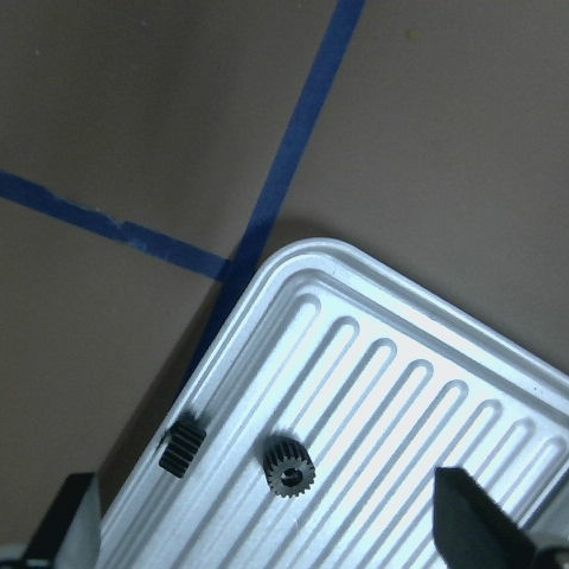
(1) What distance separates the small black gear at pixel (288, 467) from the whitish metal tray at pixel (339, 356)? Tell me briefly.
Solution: approx 5.3 cm
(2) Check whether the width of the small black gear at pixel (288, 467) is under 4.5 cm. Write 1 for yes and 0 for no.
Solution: 1
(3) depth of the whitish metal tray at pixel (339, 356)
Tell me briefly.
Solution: Roughly 24.1 cm from the viewpoint.
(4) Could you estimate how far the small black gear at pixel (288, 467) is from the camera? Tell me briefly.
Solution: Somewhere near 23.8 cm.
